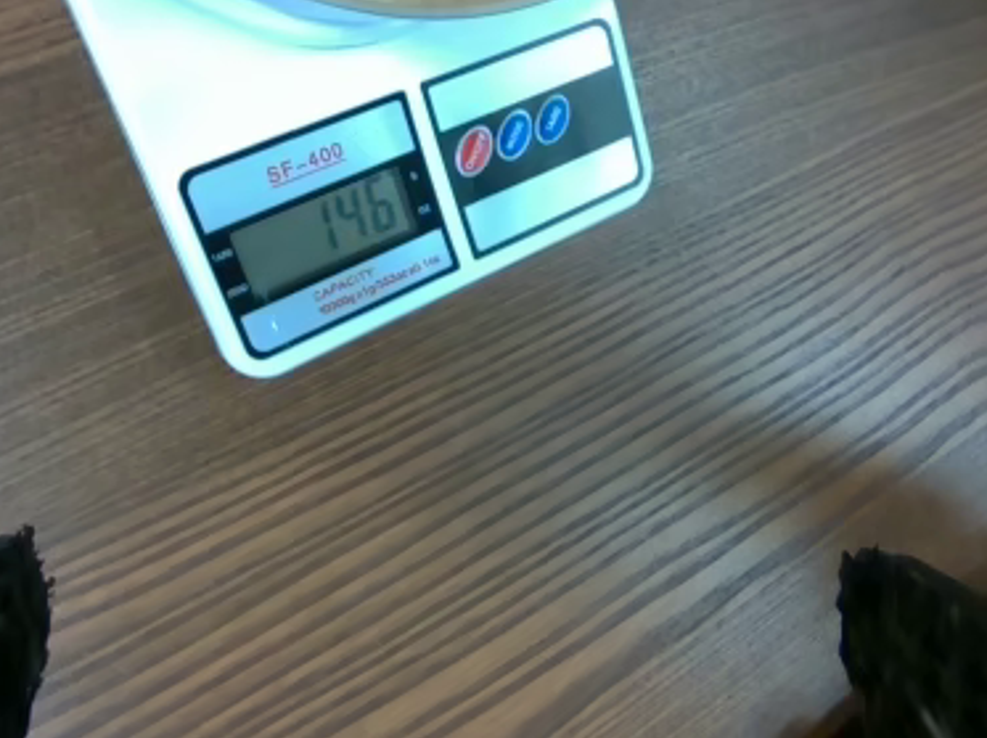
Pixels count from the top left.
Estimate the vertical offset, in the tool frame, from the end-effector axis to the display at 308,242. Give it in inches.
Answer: 0.9 inches down
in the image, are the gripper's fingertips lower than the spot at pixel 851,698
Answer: no
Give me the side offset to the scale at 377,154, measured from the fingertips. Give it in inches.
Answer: 1.0 inches left
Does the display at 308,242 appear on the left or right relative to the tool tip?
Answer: left
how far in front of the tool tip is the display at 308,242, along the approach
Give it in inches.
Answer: 5.9 inches
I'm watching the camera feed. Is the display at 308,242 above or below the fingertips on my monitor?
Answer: above
